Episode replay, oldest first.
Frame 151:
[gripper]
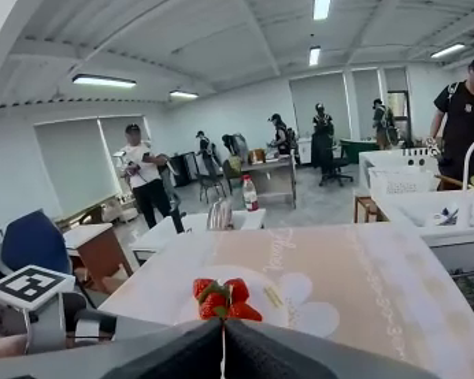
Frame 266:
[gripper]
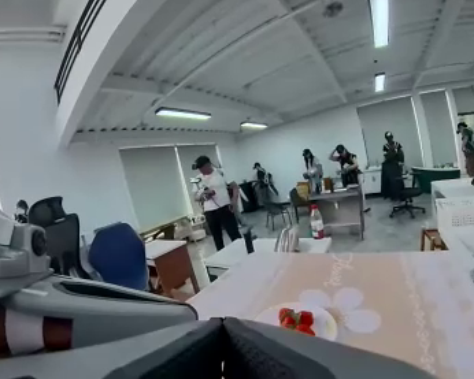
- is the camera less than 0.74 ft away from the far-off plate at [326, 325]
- No
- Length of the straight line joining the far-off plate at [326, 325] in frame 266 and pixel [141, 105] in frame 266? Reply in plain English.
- They're about 12.9 ft apart.
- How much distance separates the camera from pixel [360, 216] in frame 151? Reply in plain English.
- Maybe 4.2 ft.
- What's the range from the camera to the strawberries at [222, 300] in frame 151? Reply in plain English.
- Depth: 0.6 ft.
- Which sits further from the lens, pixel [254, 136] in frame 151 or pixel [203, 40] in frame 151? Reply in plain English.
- It would be pixel [254, 136] in frame 151.
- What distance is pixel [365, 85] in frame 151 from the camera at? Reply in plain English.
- Looks like 16.0 ft.
